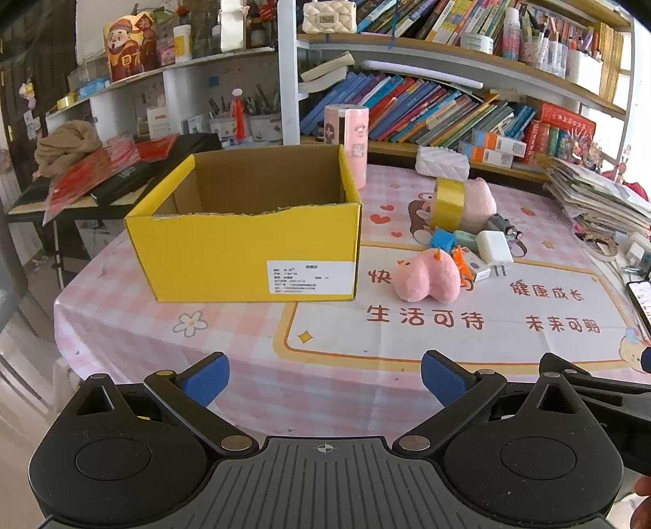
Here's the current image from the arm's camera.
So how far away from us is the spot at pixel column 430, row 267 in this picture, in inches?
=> 12.4 inches.
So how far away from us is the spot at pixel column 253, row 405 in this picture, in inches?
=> 12.7 inches.
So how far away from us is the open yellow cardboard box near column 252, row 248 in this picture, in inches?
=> 11.3 inches.
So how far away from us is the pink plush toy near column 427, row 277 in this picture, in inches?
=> 12.4 inches.
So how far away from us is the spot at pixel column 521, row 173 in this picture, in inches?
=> 25.4 inches.
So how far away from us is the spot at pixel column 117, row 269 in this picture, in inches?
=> 15.0 inches.
